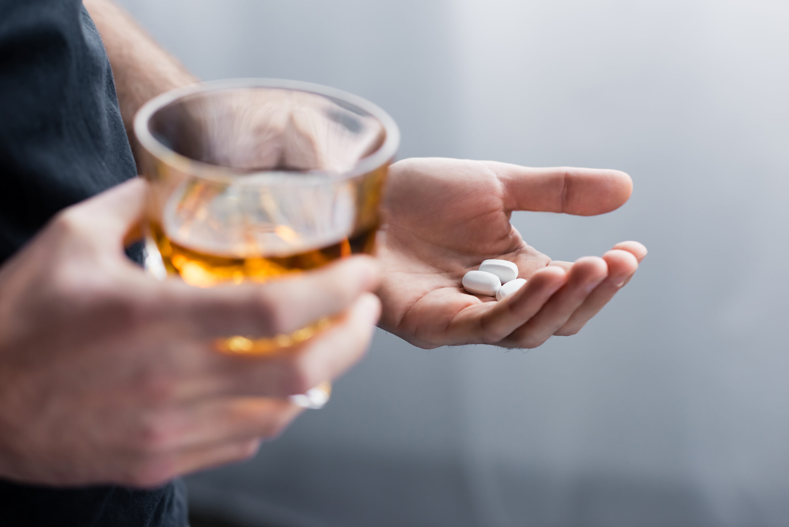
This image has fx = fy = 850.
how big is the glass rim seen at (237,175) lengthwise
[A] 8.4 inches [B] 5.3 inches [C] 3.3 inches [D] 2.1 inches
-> C
